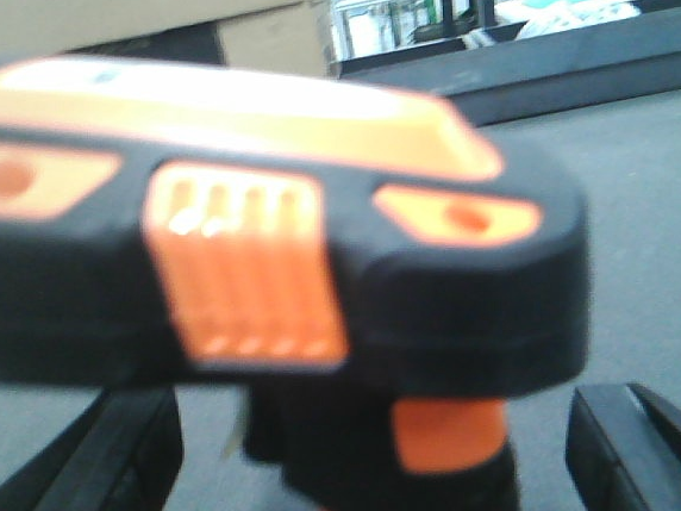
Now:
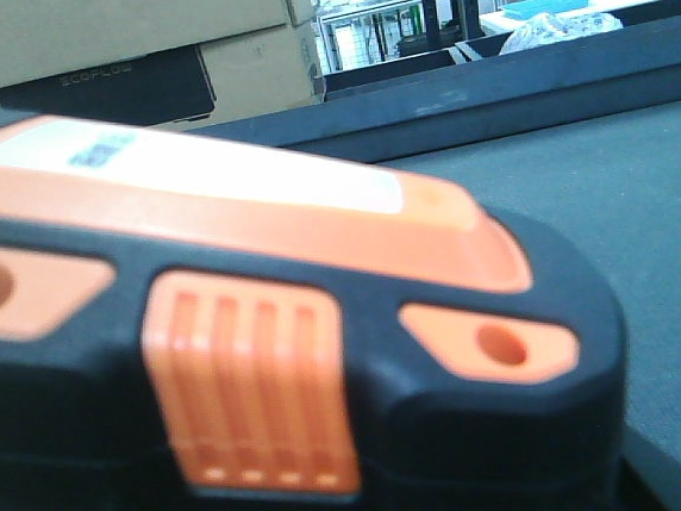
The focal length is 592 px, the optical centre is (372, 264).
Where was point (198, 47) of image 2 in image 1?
[216, 23]
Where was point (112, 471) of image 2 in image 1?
moved
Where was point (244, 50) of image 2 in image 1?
[261, 28]
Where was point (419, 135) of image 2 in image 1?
hidden
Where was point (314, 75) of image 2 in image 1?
[329, 57]
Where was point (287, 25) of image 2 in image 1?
[304, 3]
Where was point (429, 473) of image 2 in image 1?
on the gripper
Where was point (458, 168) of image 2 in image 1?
hidden
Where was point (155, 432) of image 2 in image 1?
moved
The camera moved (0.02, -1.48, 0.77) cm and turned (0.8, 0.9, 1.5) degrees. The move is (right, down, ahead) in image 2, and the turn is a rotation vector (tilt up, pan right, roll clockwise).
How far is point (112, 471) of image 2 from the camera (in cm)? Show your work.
In image 1: it moved, so can't triangulate
Depth by eye ≈ 6.3 cm
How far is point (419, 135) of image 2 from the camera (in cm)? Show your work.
In image 1: hidden, so can't triangulate
Depth by eye ≈ 67.7 cm
